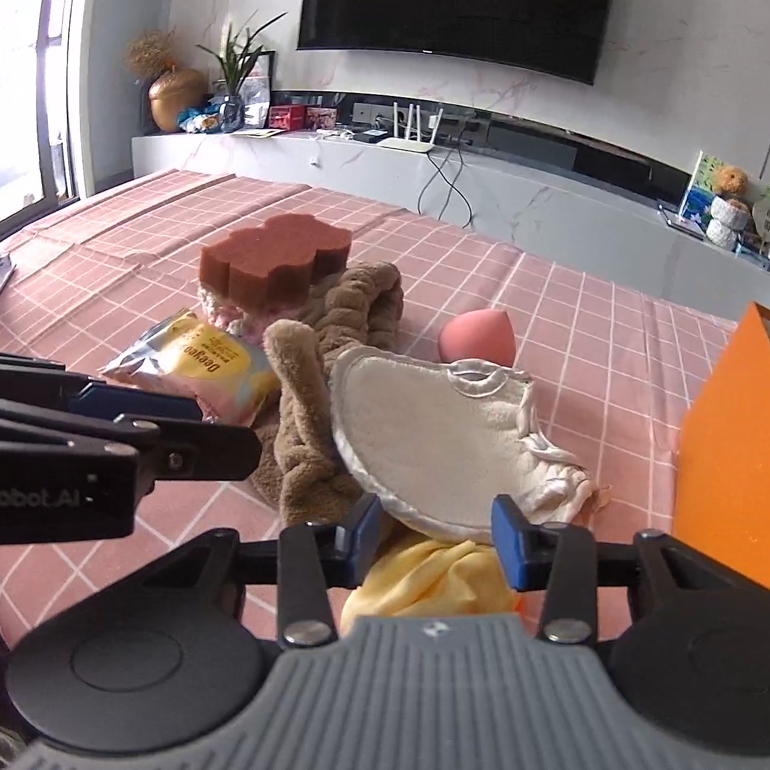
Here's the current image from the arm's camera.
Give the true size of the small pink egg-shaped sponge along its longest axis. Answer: roughly 49 mm
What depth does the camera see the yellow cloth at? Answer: roughly 147 mm
